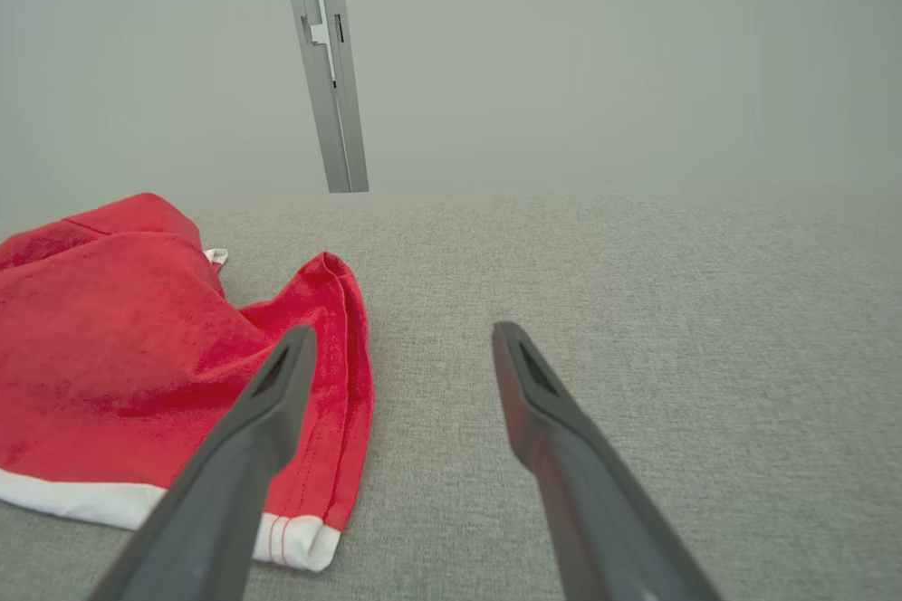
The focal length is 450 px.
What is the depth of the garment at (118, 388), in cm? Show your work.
Physical size ≈ 15.8 cm
Edge pixels: (90, 520), (161, 199)
Apparent size = sqrt((161 - 90)^2 + (520 - 199)^2) = 329 px
Depth = focal length * physical size / apparent size = 450 * 15.8 / 329 = 21.6 cm
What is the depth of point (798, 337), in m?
0.228
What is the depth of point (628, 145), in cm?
66.1
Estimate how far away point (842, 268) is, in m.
0.272
